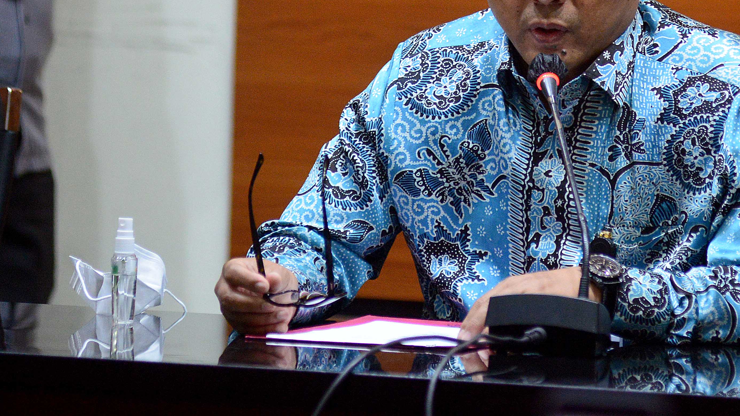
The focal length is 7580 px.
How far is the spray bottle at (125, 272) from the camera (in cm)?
710.0
